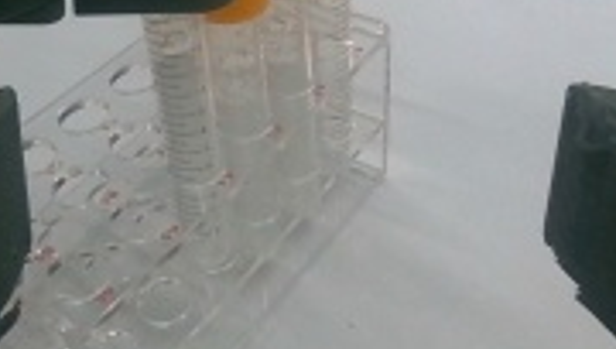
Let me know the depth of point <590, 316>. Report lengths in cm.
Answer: About 25.7 centimetres from the camera.
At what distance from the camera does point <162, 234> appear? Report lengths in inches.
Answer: 7.9 inches or so.
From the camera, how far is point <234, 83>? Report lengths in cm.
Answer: 22.0 centimetres.
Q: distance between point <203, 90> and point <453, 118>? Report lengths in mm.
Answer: It comes to 160 millimetres.
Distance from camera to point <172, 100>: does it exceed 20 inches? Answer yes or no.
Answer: No
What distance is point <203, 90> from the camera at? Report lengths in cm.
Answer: That's 20.4 centimetres.
